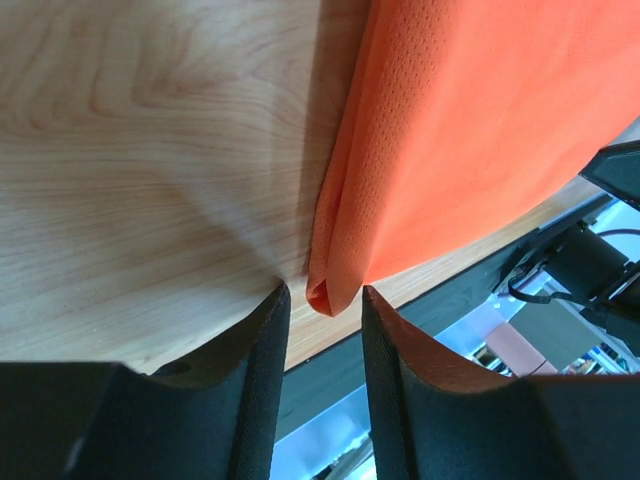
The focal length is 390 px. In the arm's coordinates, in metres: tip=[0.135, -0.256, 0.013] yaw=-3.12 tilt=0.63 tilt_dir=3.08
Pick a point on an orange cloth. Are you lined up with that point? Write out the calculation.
Orange cloth: pixel (483, 102)
Spot straight below the gripper: (323, 295)
Offset right in the image ≈ 0.067 m
Offset up in the image ≈ 0.058 m
Image right, in the arm's axes = (cos(yaw), sin(yaw)) = (cos(-3.12), sin(-3.12)) = (-1.000, -0.022)
Image up, in the arm's axes = (-sin(yaw), cos(yaw)) = (0.022, -1.000)
Move = offset right · image right + offset up · image up = 0.067 · (-1.000, -0.022) + 0.058 · (0.022, -1.000) = (-0.066, -0.059) m
New position = tip + move = (0.135, -0.256) + (-0.066, -0.059) = (0.069, -0.315) m
Length of the move = √((-0.066)² + (-0.059)²) = 0.089 m
Lined up (within 0.02 m)? 0.089 ≥ 0.02, so no
